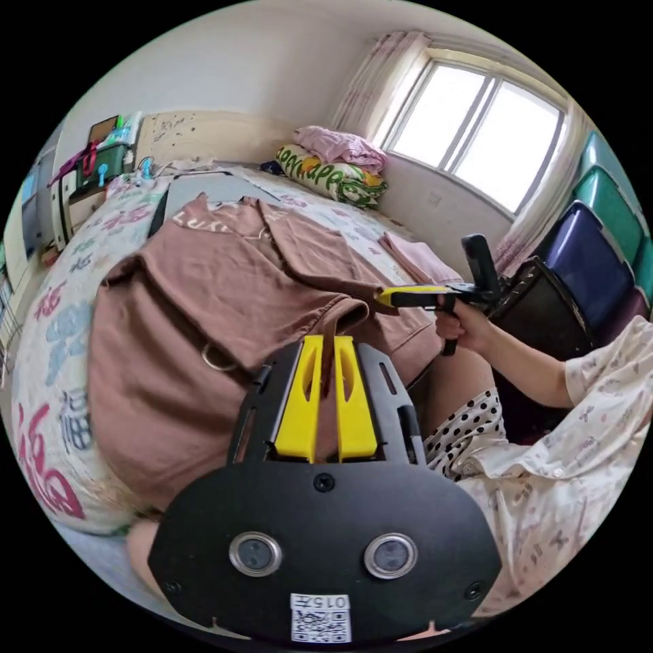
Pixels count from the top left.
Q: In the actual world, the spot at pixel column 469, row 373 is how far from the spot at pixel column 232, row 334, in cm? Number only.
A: 56.6
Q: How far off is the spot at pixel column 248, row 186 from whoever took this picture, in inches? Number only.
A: 34.5
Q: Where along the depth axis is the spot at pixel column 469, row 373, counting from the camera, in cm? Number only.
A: 43.2
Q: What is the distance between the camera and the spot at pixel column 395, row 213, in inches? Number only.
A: 61.9
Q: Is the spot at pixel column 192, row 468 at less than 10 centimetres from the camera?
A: no
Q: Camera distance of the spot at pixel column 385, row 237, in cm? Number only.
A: 86.1
